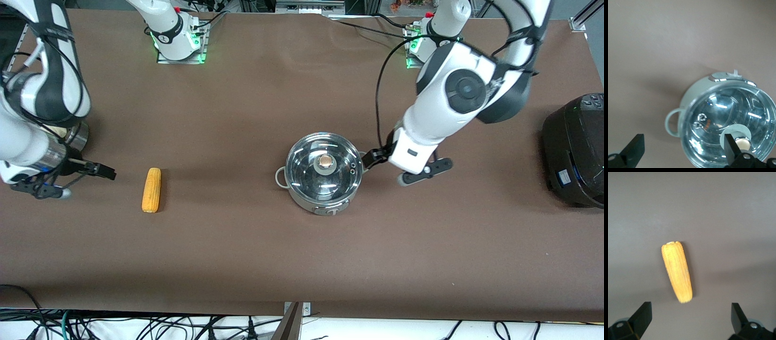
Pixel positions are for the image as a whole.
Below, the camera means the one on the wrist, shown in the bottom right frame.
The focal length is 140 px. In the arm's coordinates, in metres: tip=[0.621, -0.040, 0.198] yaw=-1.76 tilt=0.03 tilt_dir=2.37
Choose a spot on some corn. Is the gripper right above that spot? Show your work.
Corn: pixel (677, 271)
Going straight down, the gripper lands at: (698, 268)
Offset right in the image ≈ -0.048 m
Offset up in the image ≈ 0.002 m
Image right, in the arm's axes = (cos(yaw), sin(yaw)) = (cos(-1.76), sin(-1.76)) = (-0.188, -0.982)
Image up, in the arm's axes = (-sin(yaw), cos(yaw)) = (0.982, -0.188)
Move = offset right × image right + offset up × image up = -0.048 × (-0.188, -0.982) + 0.002 × (0.982, -0.188) = (0.011, 0.047) m
New position = tip + move = (0.621, -0.040) + (0.011, 0.047) = (0.632, 0.007) m
Length of the move = √(0.011² + 0.047²) = 0.048 m
Lined up (within 0.02 m)? 0.048 ≥ 0.02, so no
